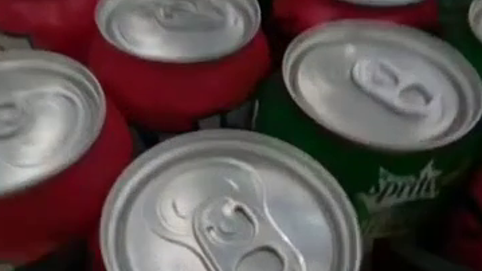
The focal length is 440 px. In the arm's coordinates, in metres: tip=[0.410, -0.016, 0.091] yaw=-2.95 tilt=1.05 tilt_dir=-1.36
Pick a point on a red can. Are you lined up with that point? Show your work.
Red can: at (226, 254)
Where the gripper would land, going straight down: (222, 255)
Error right in the image ≈ -0.001 m
Error up in the image ≈ -0.011 m
Image right, in the arm's axes = (cos(yaw), sin(yaw)) = (cos(-2.95), sin(-2.95)) = (-0.982, -0.190)
Image up, in the arm's axes = (-sin(yaw), cos(yaw)) = (0.190, -0.982)
Move = error right × image right + error up × image up = -0.001 × (-0.982, -0.190) + (-0.011) × (0.190, -0.982) = (-0.001, 0.011) m
Target = tip + move = (0.410, -0.016) + (-0.001, 0.011) = (0.409, -0.005) m
Length of the move = √((-0.001)² + 0.011²) = 0.011 m
Lined up (within 0.02 m)? 0.011 < 0.02, so yes
